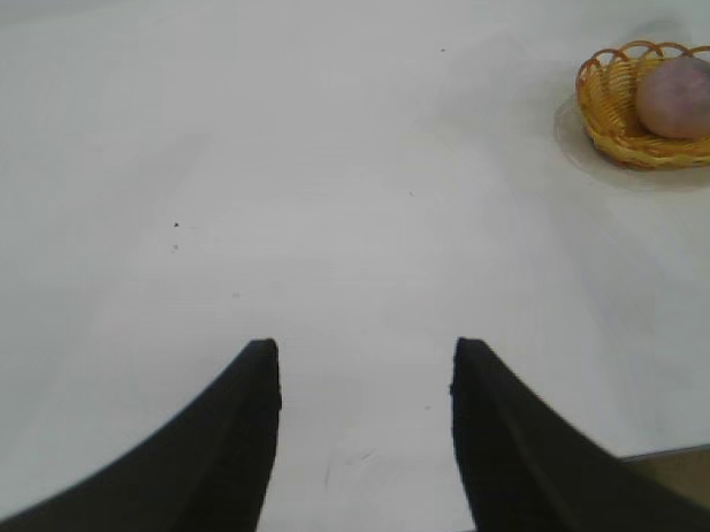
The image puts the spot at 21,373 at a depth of 354 millimeters.
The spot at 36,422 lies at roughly 340 millimeters from the camera.
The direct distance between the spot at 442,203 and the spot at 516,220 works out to 54 millimeters.
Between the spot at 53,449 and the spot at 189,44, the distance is 350 millimeters.
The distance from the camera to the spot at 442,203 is 431 millimeters.
